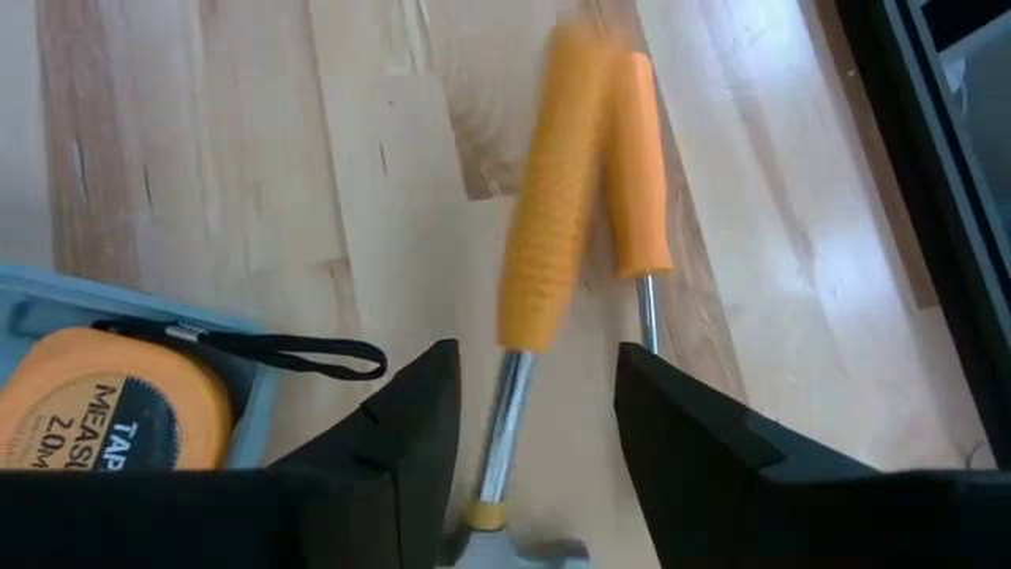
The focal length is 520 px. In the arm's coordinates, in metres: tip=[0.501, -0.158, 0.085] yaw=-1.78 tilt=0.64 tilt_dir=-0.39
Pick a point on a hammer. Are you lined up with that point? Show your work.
Hammer: pixel (544, 237)
Going straight down, the gripper lands at: (512, 388)
Gap right in the picture ≈ 0.007 m
Gap up in the picture ≈ 0.043 m
Picture right, in the arm's axes = (cos(yaw), sin(yaw)) = (cos(-1.78), sin(-1.78)) = (-0.208, -0.978)
Picture up, in the arm's axes = (-sin(yaw), cos(yaw)) = (0.978, -0.208)
Move = gap right × picture right + gap up × picture up = 0.007 × (-0.208, -0.978) + 0.043 × (0.978, -0.208) = (0.041, -0.016) m
Target = tip + move = (0.501, -0.158) + (0.041, -0.016) = (0.542, -0.174) m
Distance to move = √(0.041² + (-0.016)²) = 0.044 m
Lined up (within 0.02 m)? 0.044 ≥ 0.02, so no
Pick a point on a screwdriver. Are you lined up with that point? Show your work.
Screwdriver: pixel (634, 174)
Going straight down, the gripper lands at: (512, 388)
Gap right in the picture ≈ 0.046 m
Gap up in the picture ≈ 0.077 m
Picture right, in the arm's axes = (cos(yaw), sin(yaw)) = (cos(-1.78), sin(-1.78)) = (-0.208, -0.978)
Picture up, in the arm's axes = (-sin(yaw), cos(yaw)) = (0.978, -0.208)
Move = gap right × picture right + gap up × picture up = 0.046 × (-0.208, -0.978) + 0.077 × (0.978, -0.208) = (0.066, -0.061) m
Target = tip + move = (0.501, -0.158) + (0.066, -0.061) = (0.567, -0.219) m
Distance to move = √(0.066² + (-0.061)²) = 0.090 m
Lined up (within 0.02 m)? 0.090 ≥ 0.02, so no
